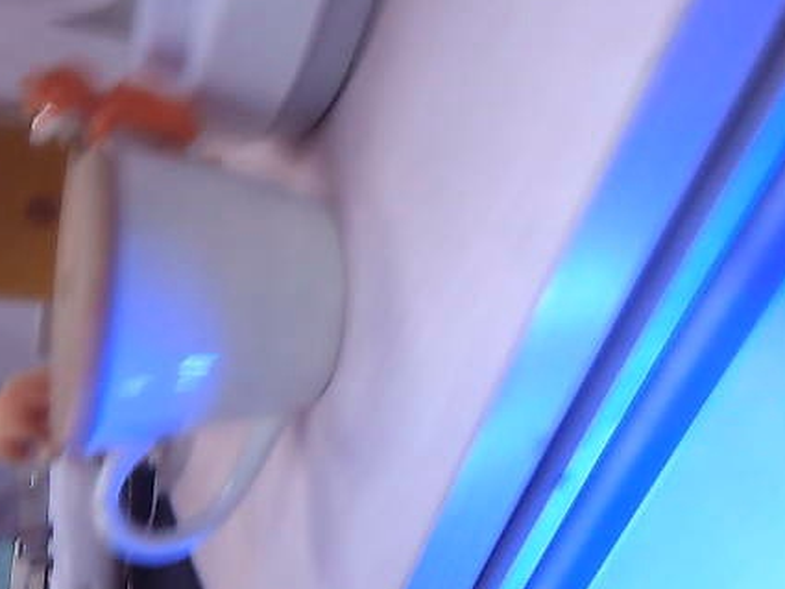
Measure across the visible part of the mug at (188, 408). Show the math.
True size ≈ 12.9 cm
Endpoints: (176, 558), (210, 167)
Size in pixels = √((210 − 176)² + (558 − 167)²) = 392 px
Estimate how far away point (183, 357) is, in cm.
25.0
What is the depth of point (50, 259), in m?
0.41
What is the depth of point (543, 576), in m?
0.25
